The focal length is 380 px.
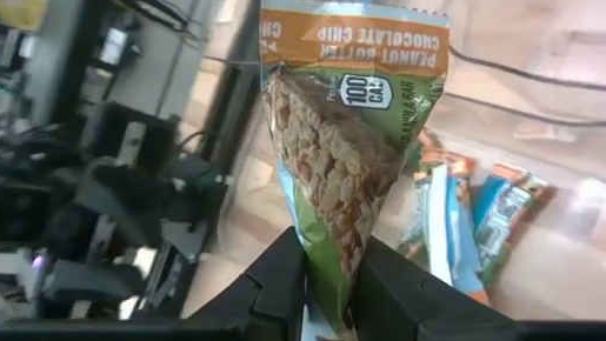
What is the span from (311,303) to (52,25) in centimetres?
104.7

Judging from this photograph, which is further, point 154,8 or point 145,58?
point 145,58

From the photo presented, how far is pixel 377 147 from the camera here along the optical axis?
7.9 cm

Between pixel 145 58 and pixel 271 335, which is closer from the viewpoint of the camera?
pixel 271 335

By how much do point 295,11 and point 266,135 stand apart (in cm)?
38.8

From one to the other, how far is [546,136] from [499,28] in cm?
9.4

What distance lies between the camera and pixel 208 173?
49.2 cm

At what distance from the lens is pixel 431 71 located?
85mm

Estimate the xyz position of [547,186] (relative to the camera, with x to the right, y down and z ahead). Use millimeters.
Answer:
(159, 10, 254)

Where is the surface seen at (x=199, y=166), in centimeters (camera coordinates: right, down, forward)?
(-14.1, -0.5, 51.3)

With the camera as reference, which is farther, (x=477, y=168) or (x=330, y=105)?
(x=477, y=168)

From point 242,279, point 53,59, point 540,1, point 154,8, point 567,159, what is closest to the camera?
point 242,279

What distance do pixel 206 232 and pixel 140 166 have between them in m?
0.21

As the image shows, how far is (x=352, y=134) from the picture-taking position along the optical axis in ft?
0.26

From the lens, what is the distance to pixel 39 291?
25.3 centimetres

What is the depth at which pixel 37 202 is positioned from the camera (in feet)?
0.83

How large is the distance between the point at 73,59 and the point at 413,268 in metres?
0.88

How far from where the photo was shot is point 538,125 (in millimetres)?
266

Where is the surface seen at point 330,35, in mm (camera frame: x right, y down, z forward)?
(6, -29, 84)

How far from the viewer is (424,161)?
0.963ft

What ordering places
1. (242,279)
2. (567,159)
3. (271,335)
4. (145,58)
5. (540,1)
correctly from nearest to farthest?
(271,335) → (242,279) → (567,159) → (540,1) → (145,58)

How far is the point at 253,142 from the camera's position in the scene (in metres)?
0.48
